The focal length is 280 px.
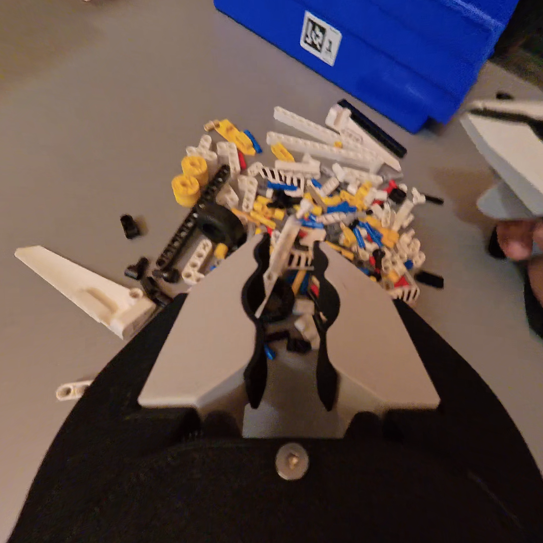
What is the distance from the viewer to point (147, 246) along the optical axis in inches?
7.81

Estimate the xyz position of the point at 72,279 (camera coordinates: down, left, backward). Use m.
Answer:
(0.004, 0.117, -0.180)

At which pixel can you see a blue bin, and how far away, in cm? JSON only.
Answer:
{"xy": [379, 22], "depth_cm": 23.0}

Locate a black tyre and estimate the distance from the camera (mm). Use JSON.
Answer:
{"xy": [219, 223], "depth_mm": 180}

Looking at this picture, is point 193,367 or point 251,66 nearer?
point 193,367

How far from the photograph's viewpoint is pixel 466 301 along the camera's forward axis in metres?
0.22

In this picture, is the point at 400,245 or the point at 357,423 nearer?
the point at 357,423

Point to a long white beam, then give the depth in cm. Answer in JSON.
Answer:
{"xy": [281, 260], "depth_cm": 19.5}

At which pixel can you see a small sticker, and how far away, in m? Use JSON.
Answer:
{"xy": [321, 37], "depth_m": 0.271}

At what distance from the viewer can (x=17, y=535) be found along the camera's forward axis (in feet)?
0.17

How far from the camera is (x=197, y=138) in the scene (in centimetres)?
24.2

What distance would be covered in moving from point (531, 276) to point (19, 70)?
0.44m

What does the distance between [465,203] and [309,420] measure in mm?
245

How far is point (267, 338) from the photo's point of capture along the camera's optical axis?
180mm

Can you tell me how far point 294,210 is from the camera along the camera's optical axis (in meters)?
0.22

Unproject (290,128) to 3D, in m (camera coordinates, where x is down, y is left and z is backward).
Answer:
(-0.135, -0.019, -0.264)

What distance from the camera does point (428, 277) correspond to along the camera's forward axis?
0.21 metres

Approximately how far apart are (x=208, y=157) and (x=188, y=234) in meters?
0.07

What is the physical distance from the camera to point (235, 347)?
7.8cm

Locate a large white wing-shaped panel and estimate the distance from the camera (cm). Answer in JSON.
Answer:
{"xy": [84, 289], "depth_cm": 17.8}

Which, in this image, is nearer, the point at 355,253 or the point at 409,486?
the point at 409,486

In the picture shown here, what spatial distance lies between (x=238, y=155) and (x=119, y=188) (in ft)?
0.30
